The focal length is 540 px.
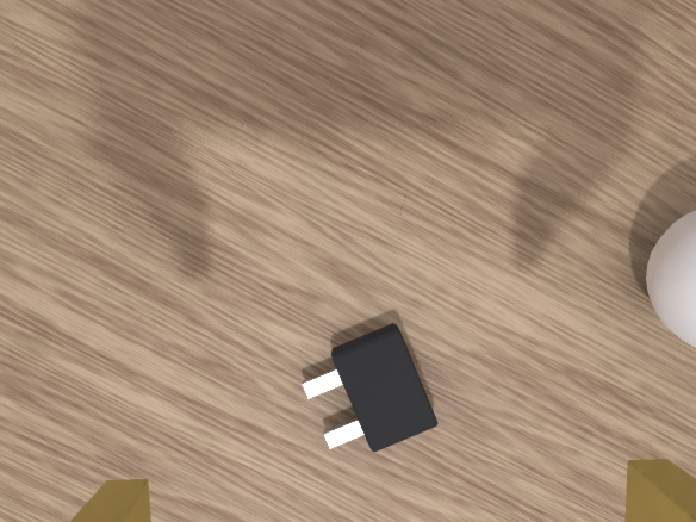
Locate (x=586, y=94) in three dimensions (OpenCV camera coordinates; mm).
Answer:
(96, -67, 216)

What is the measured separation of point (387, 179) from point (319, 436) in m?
0.11

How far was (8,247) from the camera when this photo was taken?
0.21 metres

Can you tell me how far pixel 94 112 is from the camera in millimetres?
208

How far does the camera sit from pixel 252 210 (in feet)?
0.70

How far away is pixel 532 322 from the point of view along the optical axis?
222 millimetres

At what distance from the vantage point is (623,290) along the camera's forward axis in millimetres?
222

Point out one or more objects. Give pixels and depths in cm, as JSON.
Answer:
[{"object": "charger", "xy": [376, 390], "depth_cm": 20.7}]

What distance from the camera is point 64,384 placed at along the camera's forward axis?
8.48 inches

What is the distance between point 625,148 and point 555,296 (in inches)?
2.58

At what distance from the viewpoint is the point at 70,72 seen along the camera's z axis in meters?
0.21

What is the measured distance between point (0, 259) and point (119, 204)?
0.170ft

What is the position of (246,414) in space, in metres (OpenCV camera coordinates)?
(-0.042, 0.063, 0.219)

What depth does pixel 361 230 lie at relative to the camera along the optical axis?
8.50 inches

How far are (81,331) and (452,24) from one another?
0.627ft
